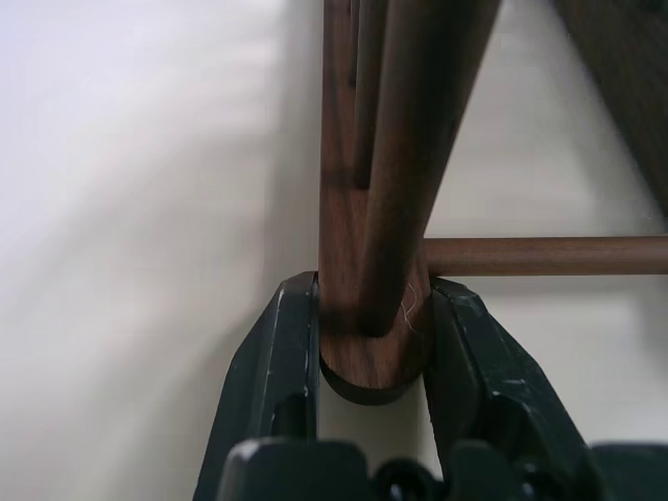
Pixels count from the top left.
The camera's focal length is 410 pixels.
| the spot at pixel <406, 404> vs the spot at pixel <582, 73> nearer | the spot at pixel <406, 404> |
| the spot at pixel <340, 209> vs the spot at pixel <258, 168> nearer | the spot at pixel <340, 209> |
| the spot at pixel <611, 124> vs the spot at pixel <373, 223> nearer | the spot at pixel <373, 223> |
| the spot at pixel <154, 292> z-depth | 11.2 centimetres |
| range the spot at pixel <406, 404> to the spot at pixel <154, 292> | 7.2 centimetres |
